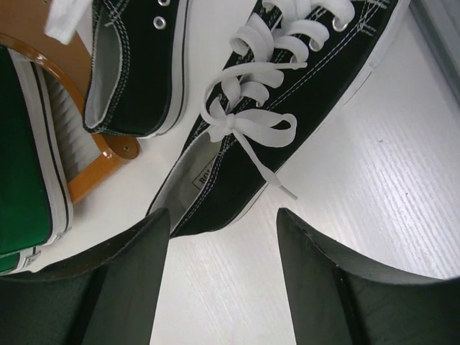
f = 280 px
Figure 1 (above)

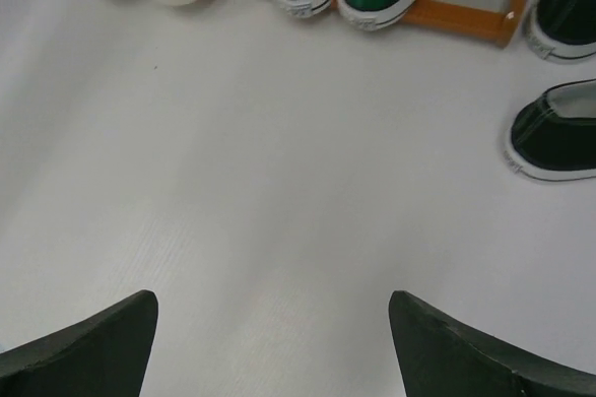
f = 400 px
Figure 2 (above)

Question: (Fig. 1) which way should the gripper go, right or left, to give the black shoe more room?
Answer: Right

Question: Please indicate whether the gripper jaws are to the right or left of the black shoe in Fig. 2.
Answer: Left

